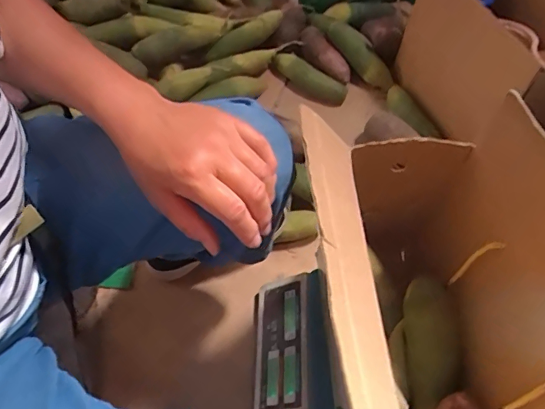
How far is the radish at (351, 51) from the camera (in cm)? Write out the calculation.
Edges: (312, 12), (386, 91)
Real span ~ 24.4 cm
Span in the image = sqrt((386 - 312)**2 + (91 - 12)**2) = 108 px
Focal length ~ 460 px
Distance from the camera = focal length * real span / span in the image = 460 * 24.4 / 108 = 103.9 cm
